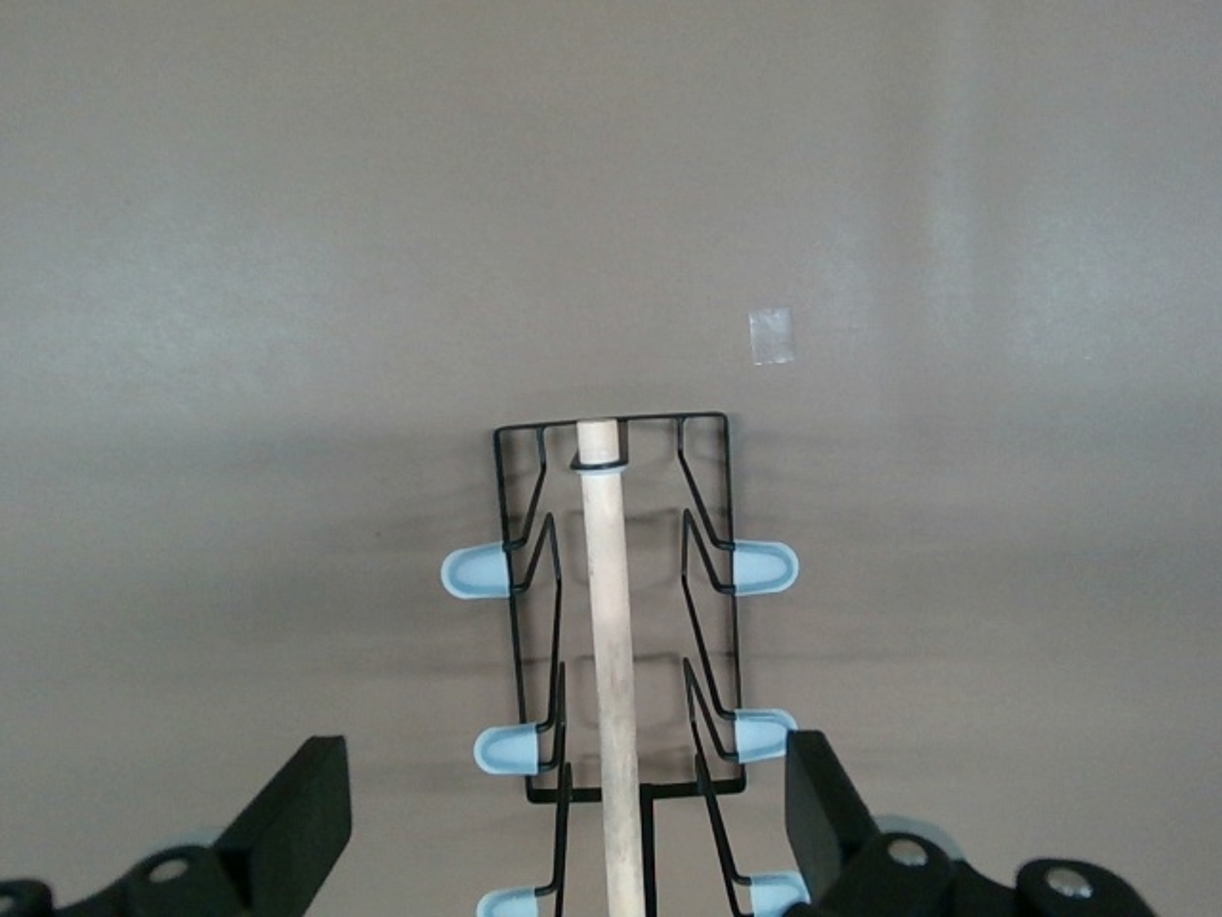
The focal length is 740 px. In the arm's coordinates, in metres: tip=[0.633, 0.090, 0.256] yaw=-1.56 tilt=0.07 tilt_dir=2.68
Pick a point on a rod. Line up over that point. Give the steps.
Rod: pixel (596, 434)
Going straight down, the gripper lands at: (596, 605)
Error right in the picture ~ 0.002 m
Error up in the picture ~ 0.059 m
Picture right, in the arm's axes = (cos(yaw), sin(yaw)) = (cos(-1.56), sin(-1.56)) = (0.011, -1.000)
Picture up, in the arm's axes = (-sin(yaw), cos(yaw)) = (1.000, 0.011)
Move = error right * picture right + error up * picture up = 0.002 * (0.011, -1.000) + 0.059 * (1.000, 0.011) = (0.059, -0.001) m
New position = tip + move = (0.633, 0.090) + (0.059, -0.001) = (0.692, 0.089) m
Length of the move = sqrt(0.059**2 + (-0.001)**2) = 0.059 m
Lined up to begin with (within 0.02 m)? 0.059 >= 0.02, so no
